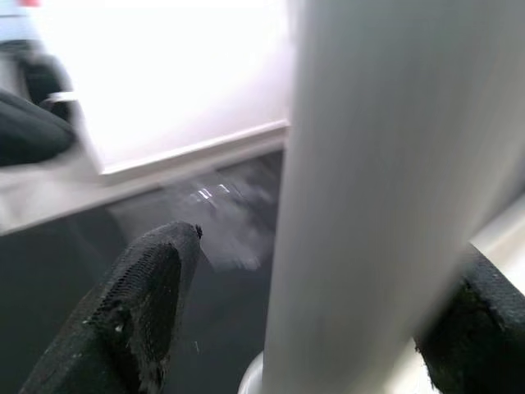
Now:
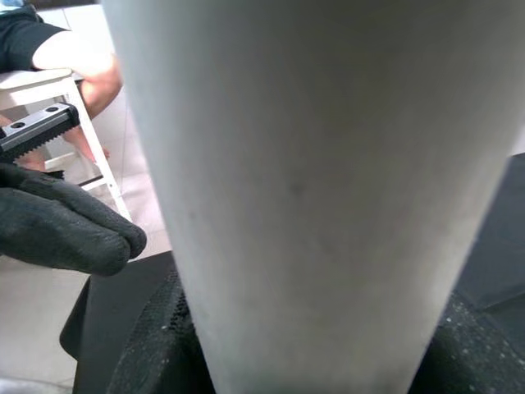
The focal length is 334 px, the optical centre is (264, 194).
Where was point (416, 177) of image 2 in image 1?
out of view
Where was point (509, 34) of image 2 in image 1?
out of view
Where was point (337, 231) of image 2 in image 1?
out of view
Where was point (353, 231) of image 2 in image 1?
out of view
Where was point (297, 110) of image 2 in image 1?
out of view
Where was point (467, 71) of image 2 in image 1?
out of view
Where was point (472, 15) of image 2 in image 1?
out of view
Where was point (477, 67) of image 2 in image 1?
out of view
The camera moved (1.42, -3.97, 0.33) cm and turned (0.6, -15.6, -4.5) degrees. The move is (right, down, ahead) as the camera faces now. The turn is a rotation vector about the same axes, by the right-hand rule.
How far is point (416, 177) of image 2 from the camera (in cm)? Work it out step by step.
Same point in image 1: out of view, so can't triangulate
Depth ≈ 4.3 cm
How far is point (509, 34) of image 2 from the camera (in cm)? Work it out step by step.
Same point in image 1: out of view, so can't triangulate
Depth ≈ 3.7 cm
